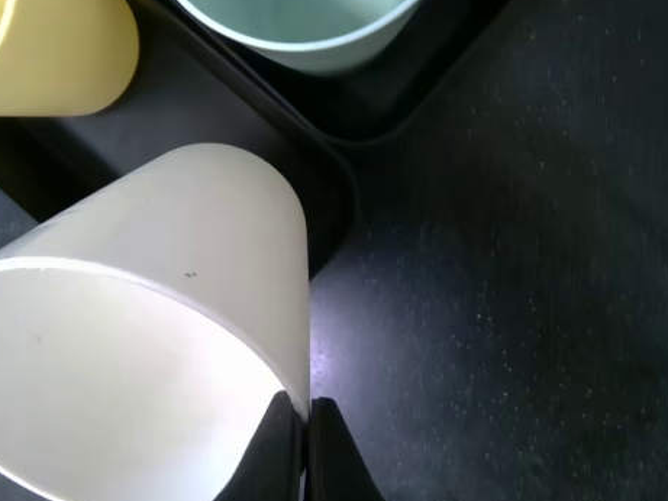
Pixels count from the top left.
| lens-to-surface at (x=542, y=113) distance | 18 cm |
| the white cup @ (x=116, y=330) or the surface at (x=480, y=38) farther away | the surface at (x=480, y=38) |
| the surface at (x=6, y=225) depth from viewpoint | 20 cm |
